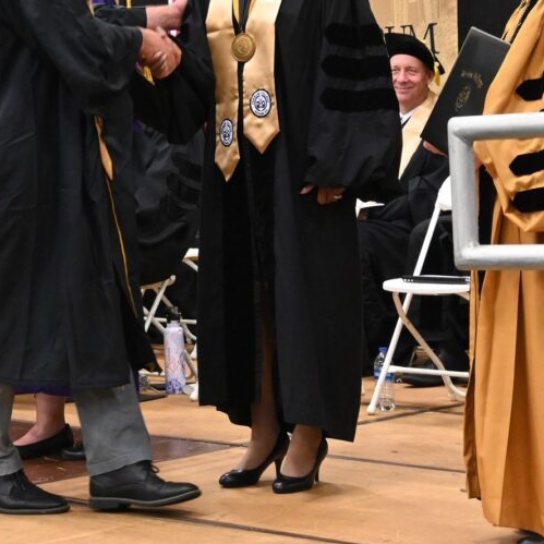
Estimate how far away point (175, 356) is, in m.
6.32
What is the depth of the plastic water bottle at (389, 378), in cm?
606.2
